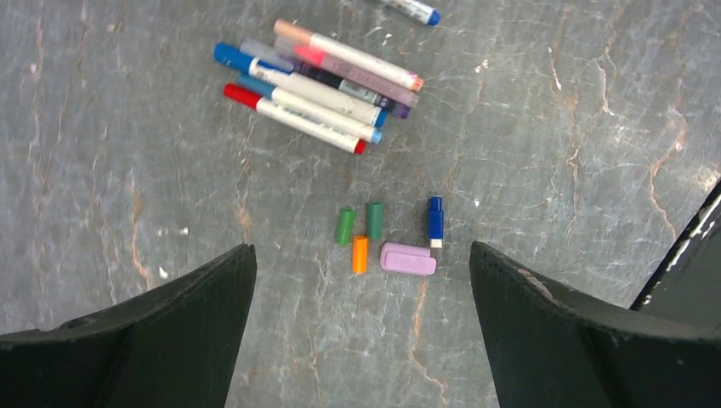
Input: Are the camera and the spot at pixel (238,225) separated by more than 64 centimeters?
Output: no
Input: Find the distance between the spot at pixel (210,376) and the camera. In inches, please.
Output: 4.1 inches or so.
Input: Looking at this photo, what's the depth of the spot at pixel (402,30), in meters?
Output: It's roughly 0.285 meters from the lens.
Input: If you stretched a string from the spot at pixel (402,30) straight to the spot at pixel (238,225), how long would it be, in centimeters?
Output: Approximately 21.2 centimeters.
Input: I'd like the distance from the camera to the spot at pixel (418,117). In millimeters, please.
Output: 296 millimeters.
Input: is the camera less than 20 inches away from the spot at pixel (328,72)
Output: yes
